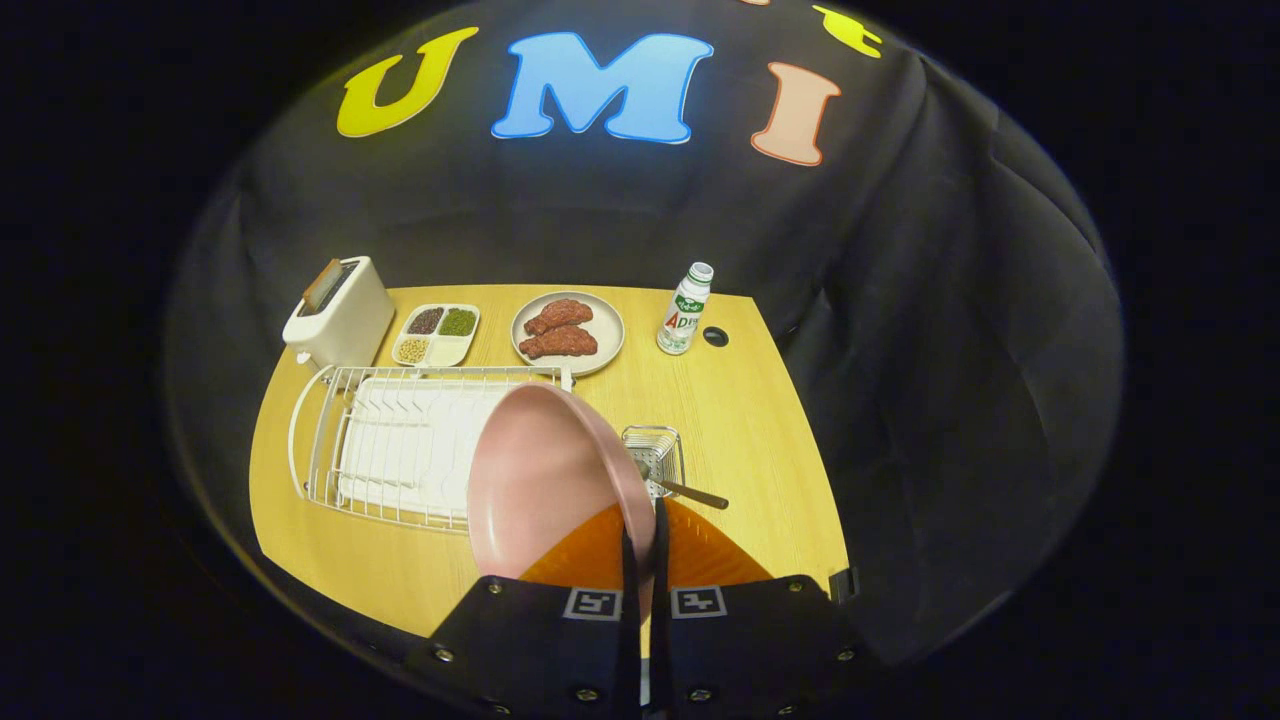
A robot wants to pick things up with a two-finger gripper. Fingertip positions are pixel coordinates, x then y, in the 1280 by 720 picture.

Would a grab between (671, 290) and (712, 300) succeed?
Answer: No

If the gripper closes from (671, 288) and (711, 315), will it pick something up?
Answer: No

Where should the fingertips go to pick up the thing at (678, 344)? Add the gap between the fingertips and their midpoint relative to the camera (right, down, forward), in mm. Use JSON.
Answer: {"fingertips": [[676, 278], [715, 291]], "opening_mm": 61, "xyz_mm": [69, -147, 458]}

